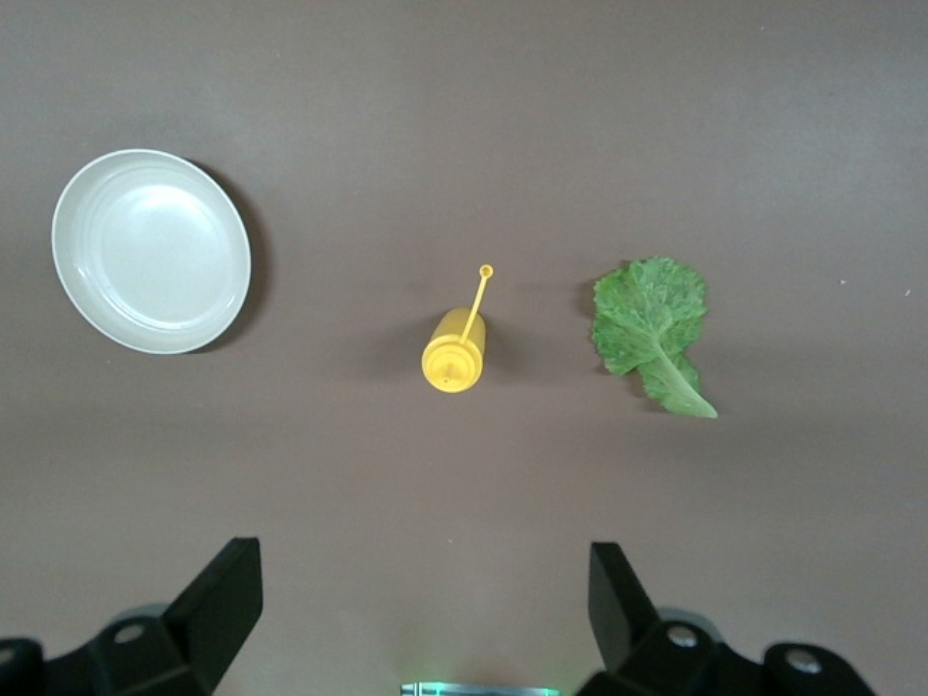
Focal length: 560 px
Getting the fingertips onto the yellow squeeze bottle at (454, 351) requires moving 0.3 centimetres right, 2.8 centimetres up and 26.7 centimetres forward.
